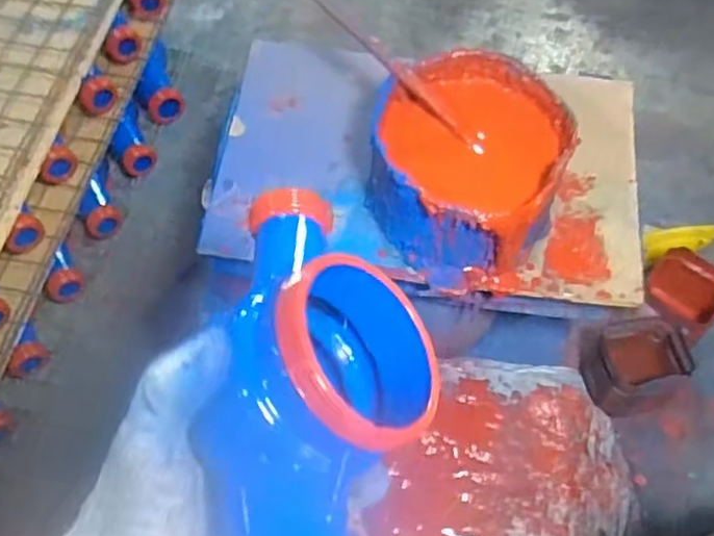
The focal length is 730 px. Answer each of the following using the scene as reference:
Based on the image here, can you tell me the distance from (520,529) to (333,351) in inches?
17.80

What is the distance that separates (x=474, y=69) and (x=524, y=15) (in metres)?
0.559

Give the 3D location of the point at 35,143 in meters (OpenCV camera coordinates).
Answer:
(-0.311, -0.121, 0.732)

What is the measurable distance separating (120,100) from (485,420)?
1.845 feet

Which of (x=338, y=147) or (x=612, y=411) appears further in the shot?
(x=612, y=411)

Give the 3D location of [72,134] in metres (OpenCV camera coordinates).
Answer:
(-0.321, -0.150, 0.849)

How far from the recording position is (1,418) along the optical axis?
727 millimetres

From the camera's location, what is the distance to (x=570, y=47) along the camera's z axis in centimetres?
107.9

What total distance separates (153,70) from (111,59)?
3.00 inches

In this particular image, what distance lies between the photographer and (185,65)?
106.1 cm

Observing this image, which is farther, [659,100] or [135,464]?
[659,100]

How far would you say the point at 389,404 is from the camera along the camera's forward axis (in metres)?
0.333

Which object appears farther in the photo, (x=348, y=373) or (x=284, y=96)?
(x=284, y=96)

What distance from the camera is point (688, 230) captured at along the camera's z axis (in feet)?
2.850

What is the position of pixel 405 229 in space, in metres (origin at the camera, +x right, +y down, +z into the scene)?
(0.040, -0.031, 0.598)

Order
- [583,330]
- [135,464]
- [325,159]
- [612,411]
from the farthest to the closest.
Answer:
[583,330] → [612,411] → [325,159] → [135,464]

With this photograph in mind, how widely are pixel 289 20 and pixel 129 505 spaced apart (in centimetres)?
94.3

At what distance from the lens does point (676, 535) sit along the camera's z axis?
28.53 inches

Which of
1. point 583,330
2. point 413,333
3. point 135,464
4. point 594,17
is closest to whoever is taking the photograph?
point 135,464

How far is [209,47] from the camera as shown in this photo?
1075 millimetres

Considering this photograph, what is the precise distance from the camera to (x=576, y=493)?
73.2cm

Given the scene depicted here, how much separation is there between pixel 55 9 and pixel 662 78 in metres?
0.798

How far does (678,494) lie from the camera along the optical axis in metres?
0.746
